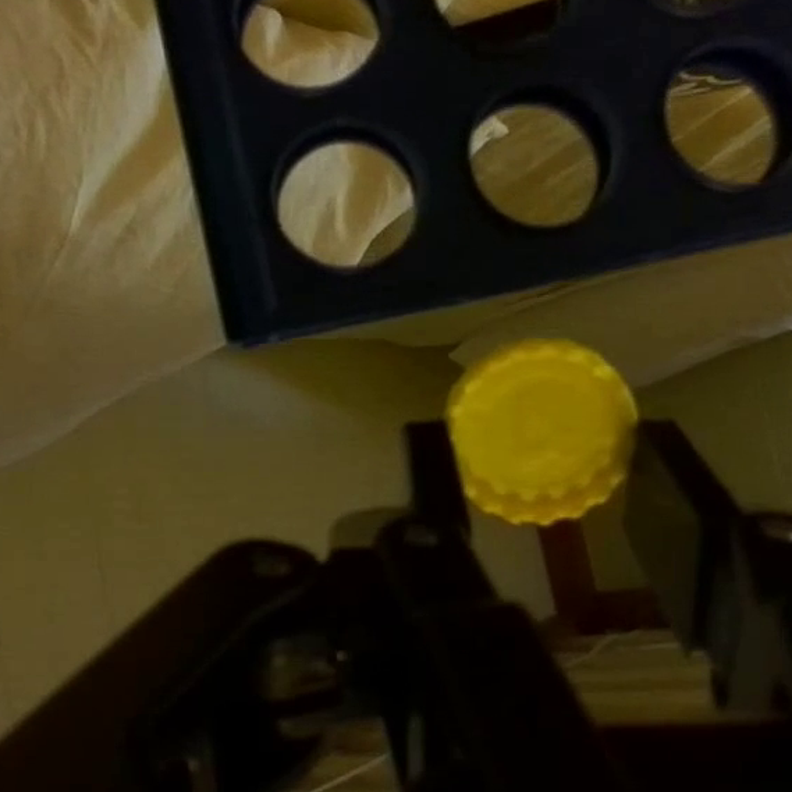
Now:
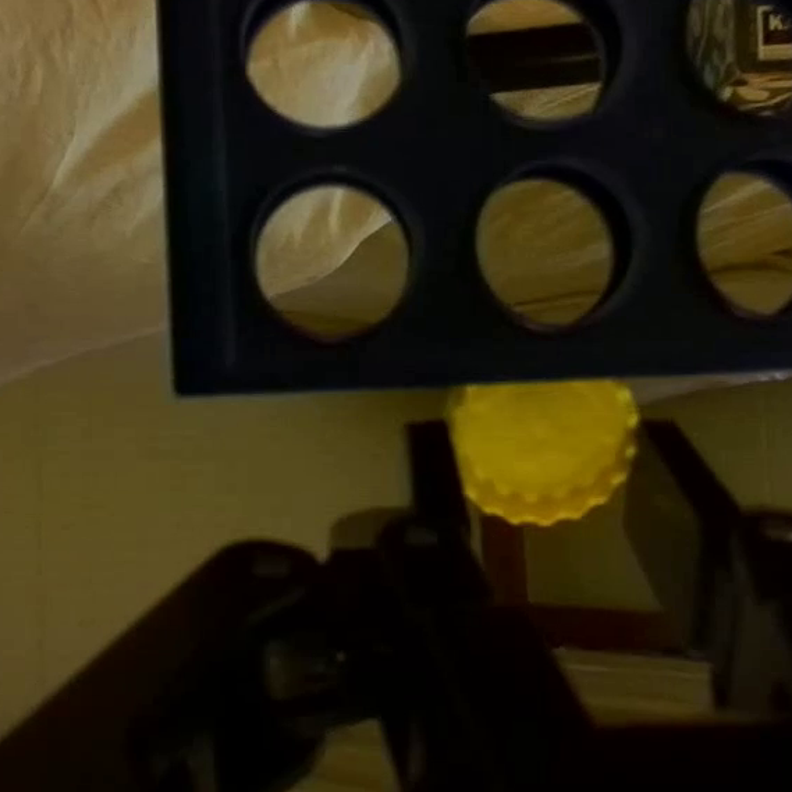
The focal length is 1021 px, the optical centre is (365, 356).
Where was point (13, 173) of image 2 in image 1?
[32, 225]
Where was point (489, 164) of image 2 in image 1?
[469, 95]
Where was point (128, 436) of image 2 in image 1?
[175, 485]
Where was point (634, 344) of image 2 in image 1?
[627, 231]
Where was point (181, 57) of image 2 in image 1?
[183, 46]
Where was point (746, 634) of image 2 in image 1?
on the gripper
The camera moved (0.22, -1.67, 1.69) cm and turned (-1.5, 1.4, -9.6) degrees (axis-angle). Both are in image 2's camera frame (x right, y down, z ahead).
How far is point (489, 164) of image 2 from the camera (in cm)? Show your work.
Same point in image 1: (469, 95)
Lens distortion: small
Without the rotation = (469, 95) rotated by (1.5, -1.4, 9.6) degrees = (489, 86)
Shift in y = 86 - 164 = -78 px
Pixels from centre = 86 - 356 = -270 px
Depth = (focal length · move down - pixels from centre · move ahead) / shift = (1021 · (-1.67) - (-270) · 1.69) / (-78) = (-1705.07 - (-456.3)) / (-78) = -1248.77 / (-78) = 16.0 cm
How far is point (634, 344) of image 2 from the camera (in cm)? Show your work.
Same point in image 1: (627, 231)
Lens distortion: small
Without the rotation = (627, 231) rotated by (1.5, -1.4, 9.6) degrees = (621, 248)
Shift in y = 248 - 344 = -96 px
Pixels from centre = 248 - 356 = -108 px
Depth = (focal length · move down - pixels from centre · move ahead) / shift = (1021 · (-1.67) - (-108) · 1.69) / (-96) = (-1705.07 - (-182.52)) / (-96) = -1522.55 / (-96) = 15.9 cm
